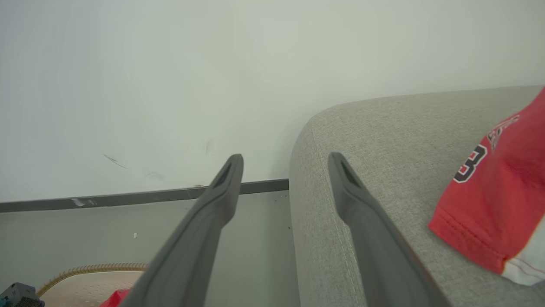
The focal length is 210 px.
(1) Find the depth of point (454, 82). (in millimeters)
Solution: 431 millimeters.
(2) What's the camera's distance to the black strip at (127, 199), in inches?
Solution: 25.0 inches.
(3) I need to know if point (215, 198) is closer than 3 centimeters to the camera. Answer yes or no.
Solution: No.
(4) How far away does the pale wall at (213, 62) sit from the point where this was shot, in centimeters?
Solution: 39.9 centimeters.
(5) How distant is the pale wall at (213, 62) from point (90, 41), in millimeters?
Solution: 220 millimeters.
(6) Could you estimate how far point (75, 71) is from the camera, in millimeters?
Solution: 400 millimeters.
